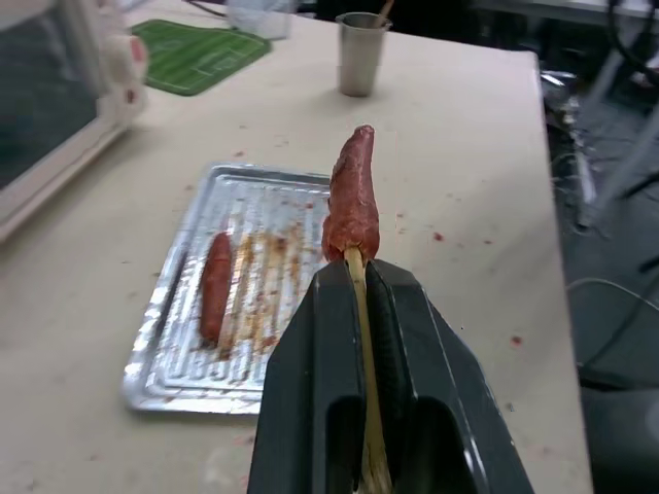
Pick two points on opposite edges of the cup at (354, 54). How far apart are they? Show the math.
Real span ≈ 5.1 cm
Edge pixels: (339, 55), (381, 54)
Span in pixels = √((381 - 339)² + (55 - 54)²) = 42 px
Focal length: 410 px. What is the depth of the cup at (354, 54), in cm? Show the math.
Depth = focal length × real span / span in pixels = 410 × 5.1 / 42 = 49.8 cm
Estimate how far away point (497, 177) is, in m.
0.400
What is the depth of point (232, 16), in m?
0.690
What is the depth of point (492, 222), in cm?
34.6
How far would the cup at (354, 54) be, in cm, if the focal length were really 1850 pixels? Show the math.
Depth = focal length × real span / span in pixels = 1850 × 5.1 / 42 = 224.6 cm
